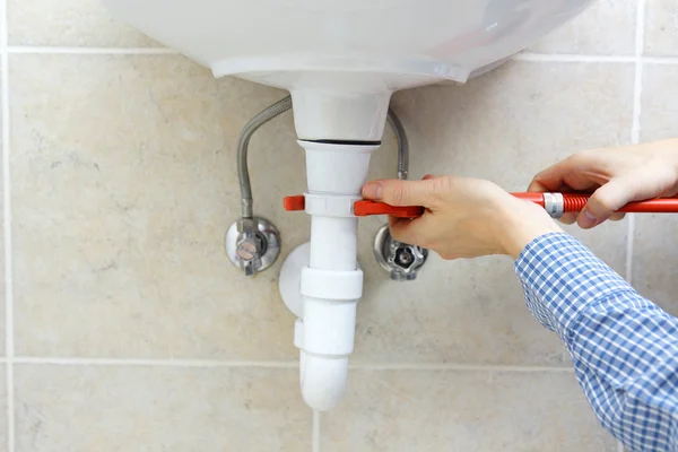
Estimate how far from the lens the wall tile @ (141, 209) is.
40.2 in from the camera.
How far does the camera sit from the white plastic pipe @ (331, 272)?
Roughly 35.3 in from the viewpoint.
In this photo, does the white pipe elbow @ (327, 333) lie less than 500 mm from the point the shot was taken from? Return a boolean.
false
